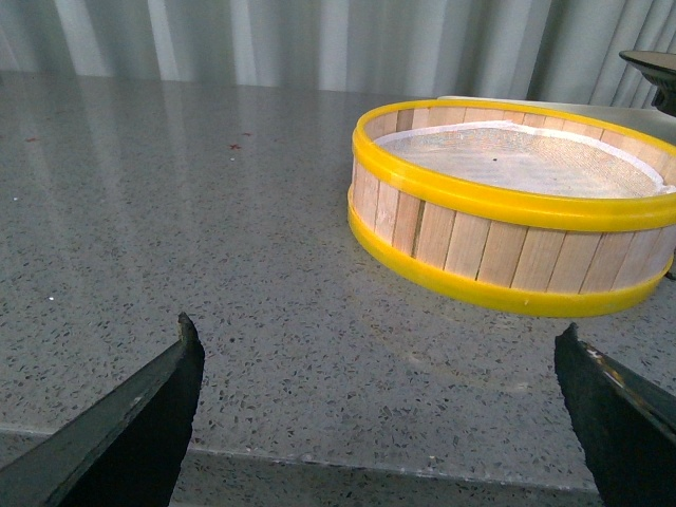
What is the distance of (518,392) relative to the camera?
182 mm

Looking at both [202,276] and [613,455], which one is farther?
[202,276]

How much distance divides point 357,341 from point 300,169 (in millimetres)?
243

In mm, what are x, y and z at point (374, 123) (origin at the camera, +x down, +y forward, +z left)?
(-104, 321, -28)

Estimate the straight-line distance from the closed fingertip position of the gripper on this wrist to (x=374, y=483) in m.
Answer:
0.077

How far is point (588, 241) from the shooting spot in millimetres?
204

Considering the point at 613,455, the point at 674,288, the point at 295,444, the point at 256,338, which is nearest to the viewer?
the point at 613,455

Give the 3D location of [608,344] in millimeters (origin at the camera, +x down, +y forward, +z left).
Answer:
(43, 211, -137)

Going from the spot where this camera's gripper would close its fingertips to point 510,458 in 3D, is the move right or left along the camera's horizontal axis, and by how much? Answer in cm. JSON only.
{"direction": "right", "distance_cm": 5.5}

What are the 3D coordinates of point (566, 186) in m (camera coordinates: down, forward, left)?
(-0.056, 0.318, -0.174)

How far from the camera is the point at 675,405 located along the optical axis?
0.073 metres

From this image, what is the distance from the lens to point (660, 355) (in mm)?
206

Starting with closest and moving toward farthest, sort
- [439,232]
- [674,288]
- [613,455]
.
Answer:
[613,455] < [439,232] < [674,288]

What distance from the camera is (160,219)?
12.03 inches

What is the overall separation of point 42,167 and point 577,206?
16.98 inches

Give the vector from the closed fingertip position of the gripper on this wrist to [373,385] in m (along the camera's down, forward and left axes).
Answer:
(0.033, 0.080, -0.007)

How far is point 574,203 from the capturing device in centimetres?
19.6

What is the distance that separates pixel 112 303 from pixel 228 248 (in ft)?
0.256

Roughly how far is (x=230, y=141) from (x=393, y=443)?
0.405 m

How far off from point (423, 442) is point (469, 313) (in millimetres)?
89

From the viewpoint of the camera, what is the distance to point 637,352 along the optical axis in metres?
0.208

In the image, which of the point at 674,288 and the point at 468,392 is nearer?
the point at 468,392

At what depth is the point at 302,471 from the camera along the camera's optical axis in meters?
0.152

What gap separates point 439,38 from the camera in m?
0.682

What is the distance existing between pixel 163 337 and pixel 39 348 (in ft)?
0.178

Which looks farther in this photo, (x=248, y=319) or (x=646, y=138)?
(x=646, y=138)

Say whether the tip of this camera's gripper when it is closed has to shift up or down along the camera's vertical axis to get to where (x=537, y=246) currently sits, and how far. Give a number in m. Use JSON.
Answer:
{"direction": "up", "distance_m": 0.028}
